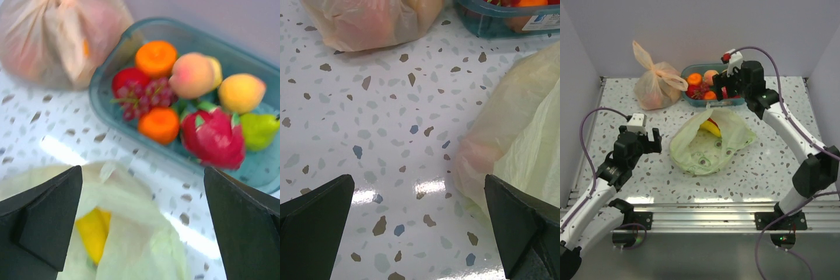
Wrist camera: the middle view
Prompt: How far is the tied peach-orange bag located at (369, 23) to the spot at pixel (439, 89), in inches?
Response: Close to 5.6 in.

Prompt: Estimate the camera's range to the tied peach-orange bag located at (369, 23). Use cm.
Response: The depth is 31.8 cm.

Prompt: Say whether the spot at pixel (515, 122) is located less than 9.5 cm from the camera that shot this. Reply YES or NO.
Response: NO

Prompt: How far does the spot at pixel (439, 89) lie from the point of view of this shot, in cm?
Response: That's 37.6 cm.

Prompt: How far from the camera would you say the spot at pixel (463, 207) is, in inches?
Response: Roughly 12.2 in.

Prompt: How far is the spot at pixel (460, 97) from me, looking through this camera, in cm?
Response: Maybe 37.2 cm.

